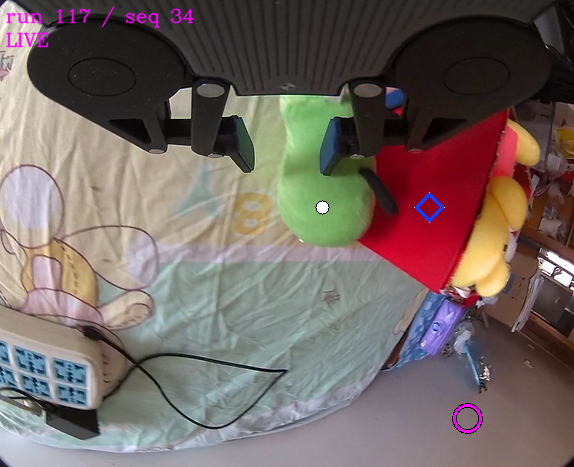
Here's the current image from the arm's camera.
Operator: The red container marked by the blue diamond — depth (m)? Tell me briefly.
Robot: Approximately 0.207m.
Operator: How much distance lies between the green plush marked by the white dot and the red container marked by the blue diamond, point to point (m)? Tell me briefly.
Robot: roughly 0.125m
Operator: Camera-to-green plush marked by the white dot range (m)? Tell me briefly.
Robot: 0.140m.
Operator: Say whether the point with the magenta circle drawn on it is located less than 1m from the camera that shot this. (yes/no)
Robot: Yes
